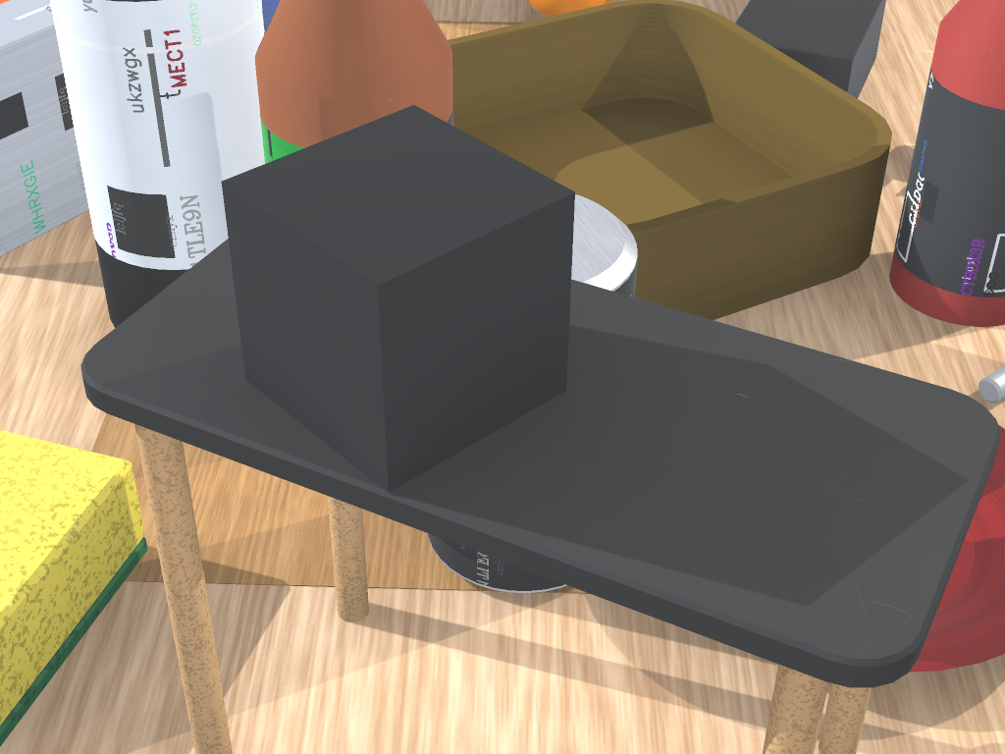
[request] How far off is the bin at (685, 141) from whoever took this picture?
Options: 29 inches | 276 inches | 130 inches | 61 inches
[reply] 29 inches
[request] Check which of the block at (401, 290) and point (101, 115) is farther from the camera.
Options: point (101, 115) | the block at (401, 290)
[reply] point (101, 115)
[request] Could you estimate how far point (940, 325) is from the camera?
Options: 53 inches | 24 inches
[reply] 24 inches
